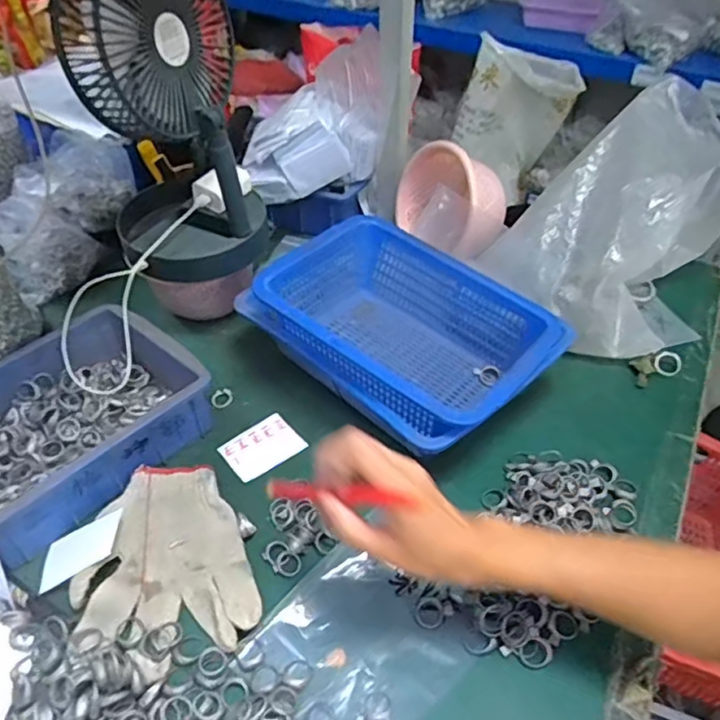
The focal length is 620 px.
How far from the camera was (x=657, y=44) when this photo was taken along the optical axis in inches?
86.21

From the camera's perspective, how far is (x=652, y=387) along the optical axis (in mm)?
668

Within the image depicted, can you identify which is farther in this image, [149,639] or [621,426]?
[621,426]

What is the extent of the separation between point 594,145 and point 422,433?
456 millimetres

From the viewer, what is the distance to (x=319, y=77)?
82.4 cm

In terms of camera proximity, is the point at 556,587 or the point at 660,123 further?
the point at 660,123

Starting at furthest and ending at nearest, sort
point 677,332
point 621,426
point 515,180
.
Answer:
point 515,180, point 677,332, point 621,426

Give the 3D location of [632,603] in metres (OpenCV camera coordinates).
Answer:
(0.174, 0.156, 0.377)

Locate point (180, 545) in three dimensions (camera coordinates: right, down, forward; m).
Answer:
(-0.155, 0.162, 0.522)

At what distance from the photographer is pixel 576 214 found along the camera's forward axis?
0.720 m

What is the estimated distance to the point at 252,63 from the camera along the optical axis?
100.66 inches

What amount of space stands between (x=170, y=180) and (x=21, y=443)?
36.0 centimetres

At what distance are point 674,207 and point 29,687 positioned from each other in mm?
771

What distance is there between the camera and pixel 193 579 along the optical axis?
506 millimetres

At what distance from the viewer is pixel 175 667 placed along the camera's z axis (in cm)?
44.9

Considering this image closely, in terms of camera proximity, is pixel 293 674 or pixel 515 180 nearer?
pixel 293 674

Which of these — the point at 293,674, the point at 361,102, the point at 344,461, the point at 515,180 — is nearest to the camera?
the point at 344,461

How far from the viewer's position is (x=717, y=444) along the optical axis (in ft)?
3.633

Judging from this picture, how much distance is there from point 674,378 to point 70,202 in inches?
30.70

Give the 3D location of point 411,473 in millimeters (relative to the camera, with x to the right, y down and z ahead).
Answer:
(32, 71, 377)

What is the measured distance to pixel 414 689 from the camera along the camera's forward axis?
434 millimetres

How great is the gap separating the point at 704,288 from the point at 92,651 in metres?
0.782

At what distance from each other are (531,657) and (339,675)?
148mm
